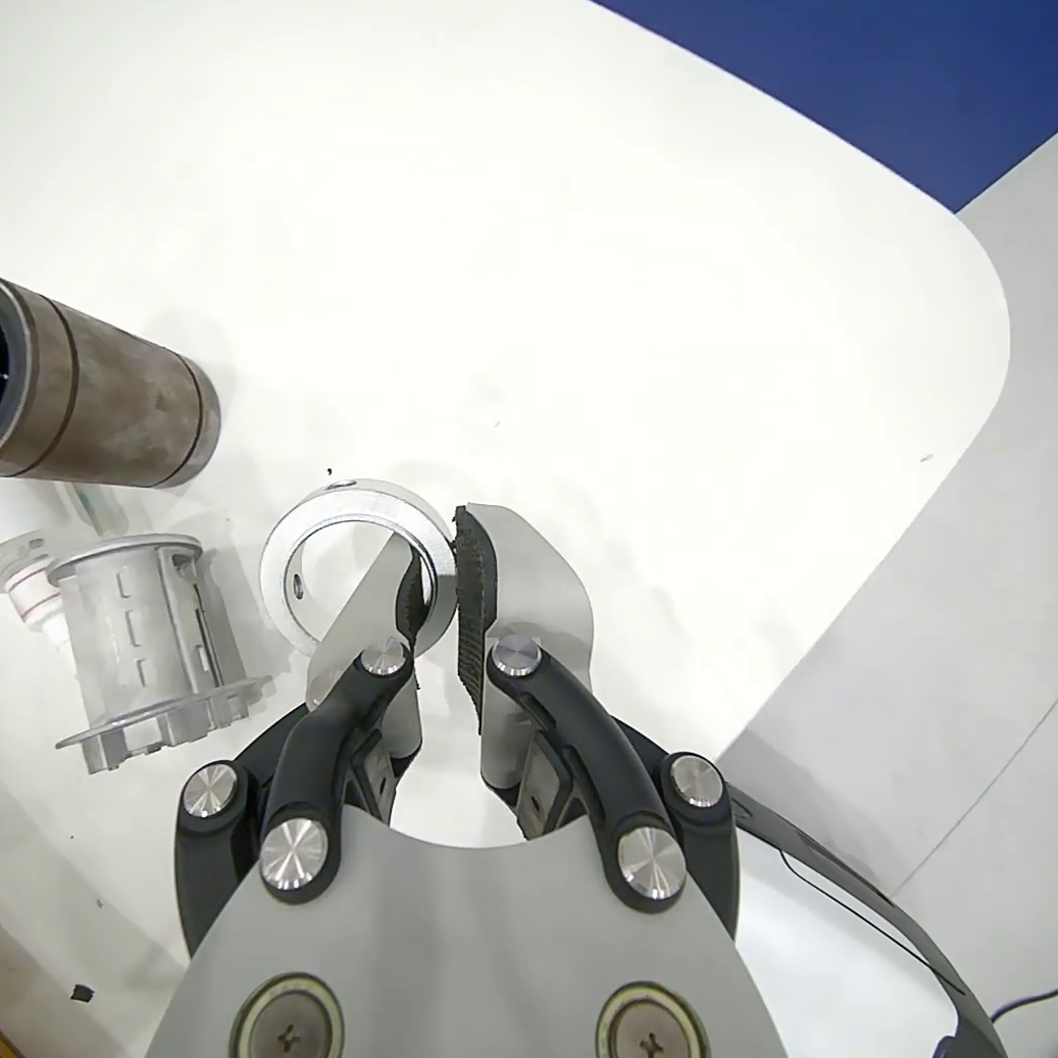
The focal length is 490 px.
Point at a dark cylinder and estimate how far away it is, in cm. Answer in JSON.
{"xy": [69, 397], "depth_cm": 12.4}
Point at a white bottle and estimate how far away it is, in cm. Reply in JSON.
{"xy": [3, 550], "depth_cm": 15.5}
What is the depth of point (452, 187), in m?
0.163
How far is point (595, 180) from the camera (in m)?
0.155
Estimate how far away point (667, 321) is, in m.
0.152
